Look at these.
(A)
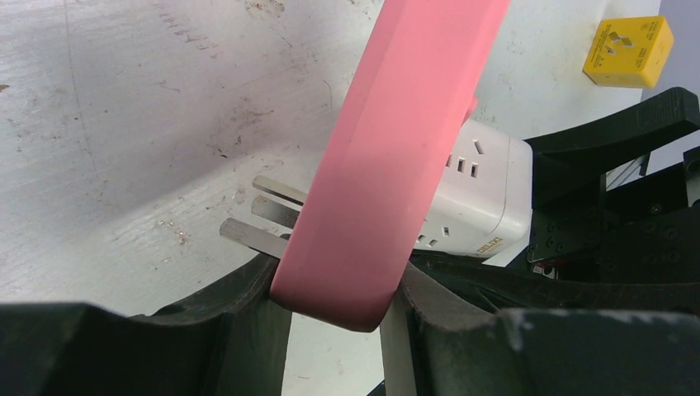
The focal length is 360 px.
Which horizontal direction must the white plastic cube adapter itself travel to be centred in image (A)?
left
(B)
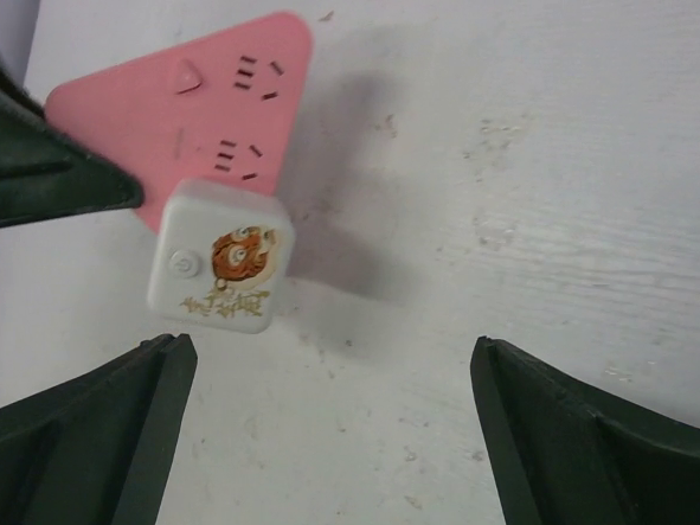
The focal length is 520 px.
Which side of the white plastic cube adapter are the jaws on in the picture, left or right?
right
